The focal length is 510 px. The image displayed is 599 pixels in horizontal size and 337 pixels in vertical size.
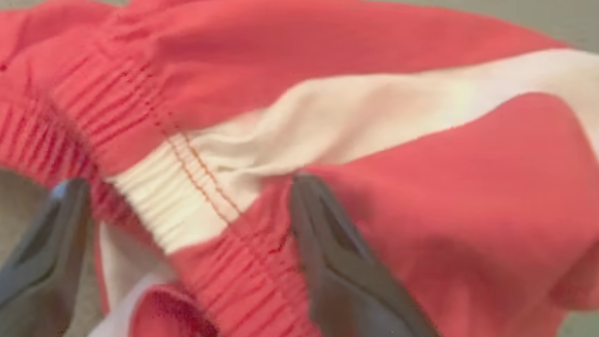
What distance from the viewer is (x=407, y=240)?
0.352 ft

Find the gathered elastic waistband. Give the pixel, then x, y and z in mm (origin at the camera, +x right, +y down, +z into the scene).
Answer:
(146, 127), at (-31, -8, 99)

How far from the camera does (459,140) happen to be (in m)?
0.12

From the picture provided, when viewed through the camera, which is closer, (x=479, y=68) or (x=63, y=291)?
(x=63, y=291)

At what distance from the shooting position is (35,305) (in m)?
0.07

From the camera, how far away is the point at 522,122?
4.97 inches

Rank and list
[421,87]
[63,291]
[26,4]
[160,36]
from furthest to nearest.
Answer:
[26,4]
[421,87]
[160,36]
[63,291]

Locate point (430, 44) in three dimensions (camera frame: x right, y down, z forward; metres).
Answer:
(0.032, -0.031, 0.135)

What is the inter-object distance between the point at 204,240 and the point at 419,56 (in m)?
0.07

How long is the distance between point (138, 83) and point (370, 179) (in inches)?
2.04

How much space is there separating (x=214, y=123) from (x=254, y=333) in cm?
4.3

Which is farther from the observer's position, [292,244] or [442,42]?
[442,42]

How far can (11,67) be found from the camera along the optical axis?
107 millimetres

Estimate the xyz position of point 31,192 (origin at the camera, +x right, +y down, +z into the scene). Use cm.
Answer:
(-7.3, 0.7, 12.8)

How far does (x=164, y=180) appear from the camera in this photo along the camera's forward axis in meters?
0.10

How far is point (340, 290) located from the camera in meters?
0.08

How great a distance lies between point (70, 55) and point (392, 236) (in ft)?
0.25

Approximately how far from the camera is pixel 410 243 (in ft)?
0.35
